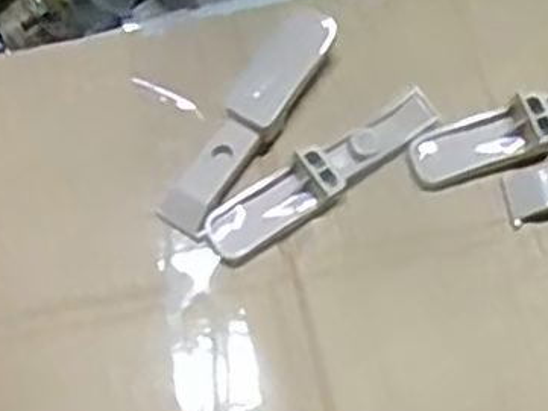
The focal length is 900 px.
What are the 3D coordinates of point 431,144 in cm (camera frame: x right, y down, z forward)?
(6.1, -2.3, 35.0)

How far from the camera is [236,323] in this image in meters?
0.337

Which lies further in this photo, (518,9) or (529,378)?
(518,9)

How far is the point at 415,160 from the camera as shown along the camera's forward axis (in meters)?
0.350

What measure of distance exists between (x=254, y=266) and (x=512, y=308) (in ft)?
0.317

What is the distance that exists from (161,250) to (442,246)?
0.107 metres

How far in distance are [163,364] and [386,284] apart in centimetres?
8.9

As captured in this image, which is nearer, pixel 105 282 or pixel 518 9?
pixel 105 282

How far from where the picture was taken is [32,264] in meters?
0.344

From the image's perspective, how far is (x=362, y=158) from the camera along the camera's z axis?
1.132 feet

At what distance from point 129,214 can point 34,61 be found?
0.264 ft

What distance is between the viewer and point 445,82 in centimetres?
37.4

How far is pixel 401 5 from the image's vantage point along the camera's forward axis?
38.3 cm

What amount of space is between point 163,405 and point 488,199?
0.144 metres

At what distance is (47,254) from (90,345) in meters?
0.039

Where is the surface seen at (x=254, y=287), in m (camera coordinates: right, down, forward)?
(-0.007, 0.031, 0.341)

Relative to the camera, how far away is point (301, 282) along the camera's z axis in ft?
1.121

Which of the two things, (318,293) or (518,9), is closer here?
(318,293)

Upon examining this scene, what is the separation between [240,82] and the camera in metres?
0.355

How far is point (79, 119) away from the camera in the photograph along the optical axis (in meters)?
0.359

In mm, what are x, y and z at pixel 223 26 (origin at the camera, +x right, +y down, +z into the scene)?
(-21, -75, 381)
